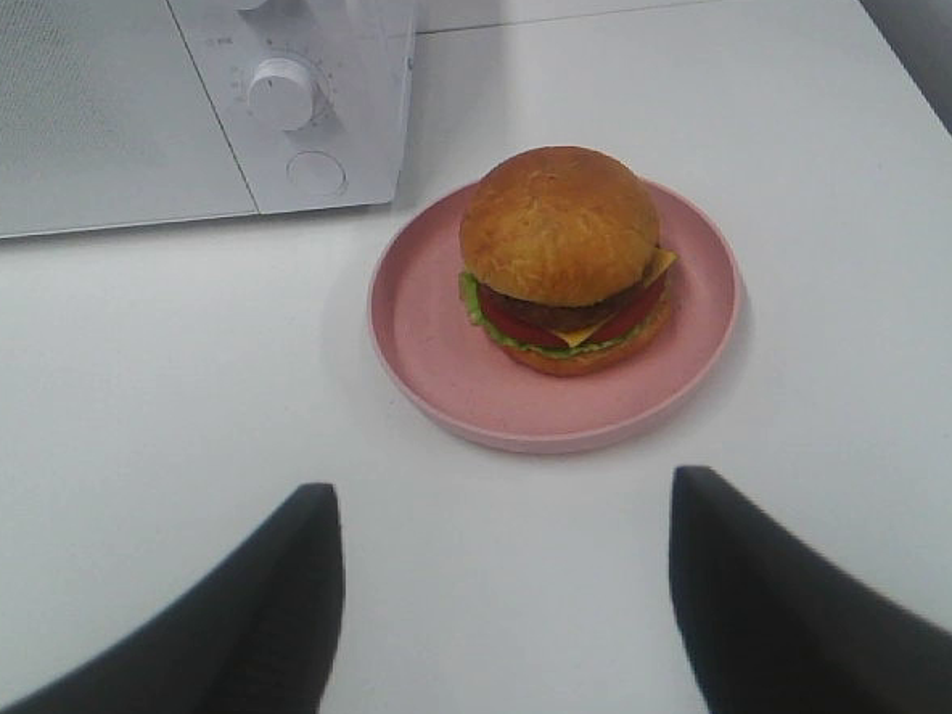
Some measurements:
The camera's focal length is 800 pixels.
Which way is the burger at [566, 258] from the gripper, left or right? right
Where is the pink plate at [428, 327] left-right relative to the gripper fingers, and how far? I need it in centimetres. 3.0 centimetres left
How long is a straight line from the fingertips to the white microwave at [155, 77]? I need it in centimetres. 42.4 centimetres
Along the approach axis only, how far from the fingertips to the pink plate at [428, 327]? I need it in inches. 13.3 inches
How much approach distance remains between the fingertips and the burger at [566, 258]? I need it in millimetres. 260 millimetres
